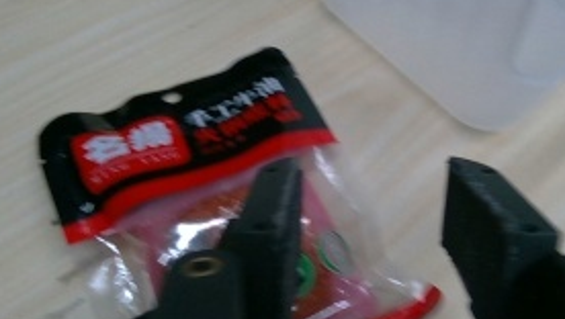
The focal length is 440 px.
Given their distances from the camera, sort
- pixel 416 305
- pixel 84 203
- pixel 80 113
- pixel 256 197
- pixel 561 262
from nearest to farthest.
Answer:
pixel 561 262 < pixel 256 197 < pixel 416 305 < pixel 84 203 < pixel 80 113

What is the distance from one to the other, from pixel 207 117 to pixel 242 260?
5.22 inches

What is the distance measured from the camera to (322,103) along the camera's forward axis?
216 millimetres

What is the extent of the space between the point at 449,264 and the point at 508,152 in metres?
0.065

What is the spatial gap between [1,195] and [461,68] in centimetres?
20.5

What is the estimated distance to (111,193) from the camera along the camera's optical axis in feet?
0.617

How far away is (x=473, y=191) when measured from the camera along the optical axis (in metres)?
0.083

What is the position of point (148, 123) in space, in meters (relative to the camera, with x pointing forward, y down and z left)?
(0.201, -0.016, 0.057)

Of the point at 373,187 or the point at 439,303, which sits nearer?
the point at 439,303

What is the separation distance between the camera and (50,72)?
235 millimetres

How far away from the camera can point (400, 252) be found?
178 mm

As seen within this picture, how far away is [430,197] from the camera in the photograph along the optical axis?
0.621 ft

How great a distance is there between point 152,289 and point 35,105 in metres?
0.112

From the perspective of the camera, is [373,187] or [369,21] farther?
[369,21]

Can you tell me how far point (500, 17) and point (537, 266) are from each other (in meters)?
0.119

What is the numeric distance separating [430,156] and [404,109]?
28 mm

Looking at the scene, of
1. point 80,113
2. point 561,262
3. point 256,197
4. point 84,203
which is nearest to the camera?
point 561,262

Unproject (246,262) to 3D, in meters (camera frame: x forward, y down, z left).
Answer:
(0.075, 0.017, 0.006)

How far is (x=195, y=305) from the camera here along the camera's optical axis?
2.49 inches

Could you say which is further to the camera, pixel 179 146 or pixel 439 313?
pixel 179 146

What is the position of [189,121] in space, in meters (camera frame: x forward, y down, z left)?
(0.200, -0.016, 0.040)

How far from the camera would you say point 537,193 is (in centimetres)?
18.7

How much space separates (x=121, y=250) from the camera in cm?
18.6
